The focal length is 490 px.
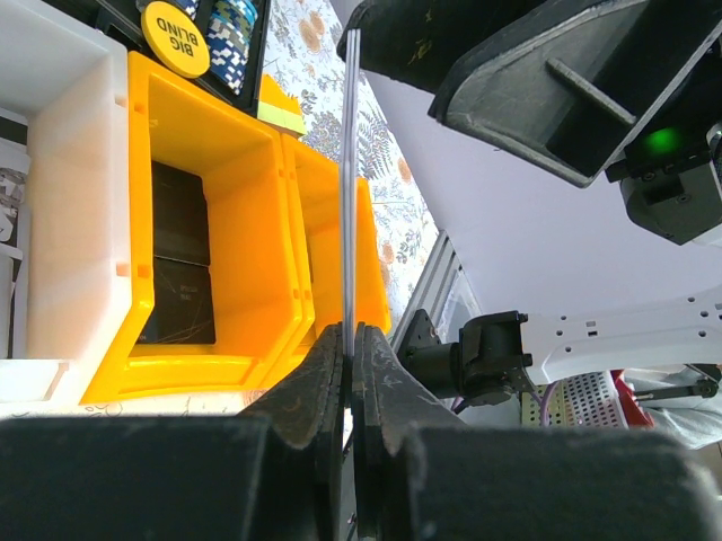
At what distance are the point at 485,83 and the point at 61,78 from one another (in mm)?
239

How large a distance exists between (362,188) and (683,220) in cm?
25.0

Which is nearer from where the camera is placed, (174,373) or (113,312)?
(113,312)

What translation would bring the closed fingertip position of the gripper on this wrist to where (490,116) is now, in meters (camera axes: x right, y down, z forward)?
(0.035, -0.058, -0.029)

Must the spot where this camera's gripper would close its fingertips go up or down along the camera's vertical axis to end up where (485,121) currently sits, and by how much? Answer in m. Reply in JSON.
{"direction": "up", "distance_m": 0.057}

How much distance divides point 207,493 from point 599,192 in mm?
786

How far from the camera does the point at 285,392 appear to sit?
8.9cm

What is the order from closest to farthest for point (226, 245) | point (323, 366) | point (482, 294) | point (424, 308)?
point (323, 366)
point (226, 245)
point (424, 308)
point (482, 294)

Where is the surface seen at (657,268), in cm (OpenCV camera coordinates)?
(45.6, -0.3, 74.4)

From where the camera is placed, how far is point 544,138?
0.15 m

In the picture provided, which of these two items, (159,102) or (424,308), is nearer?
(159,102)

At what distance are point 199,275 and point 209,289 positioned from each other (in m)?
0.01

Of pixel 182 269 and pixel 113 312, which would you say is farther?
pixel 182 269

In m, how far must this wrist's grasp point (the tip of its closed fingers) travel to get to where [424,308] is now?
0.54

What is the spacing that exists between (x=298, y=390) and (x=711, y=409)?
1646 millimetres

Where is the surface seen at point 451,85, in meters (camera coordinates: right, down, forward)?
(0.020, -0.040, 0.106)

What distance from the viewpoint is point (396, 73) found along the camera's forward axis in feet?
0.46

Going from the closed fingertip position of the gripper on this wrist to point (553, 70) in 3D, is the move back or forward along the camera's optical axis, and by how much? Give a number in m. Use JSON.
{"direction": "back", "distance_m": 0.025}

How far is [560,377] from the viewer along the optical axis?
48.1 centimetres

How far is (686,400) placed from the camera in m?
1.40

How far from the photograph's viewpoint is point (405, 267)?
65.8 cm

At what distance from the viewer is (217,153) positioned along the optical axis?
34.6 cm

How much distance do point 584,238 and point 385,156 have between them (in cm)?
34.2

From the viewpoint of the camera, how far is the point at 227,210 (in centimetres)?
35.7

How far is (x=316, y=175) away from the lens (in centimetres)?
40.1

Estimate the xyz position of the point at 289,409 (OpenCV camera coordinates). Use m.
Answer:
(-0.012, 0.023, 0.080)

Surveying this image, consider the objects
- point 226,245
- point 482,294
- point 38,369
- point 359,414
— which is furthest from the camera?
point 482,294
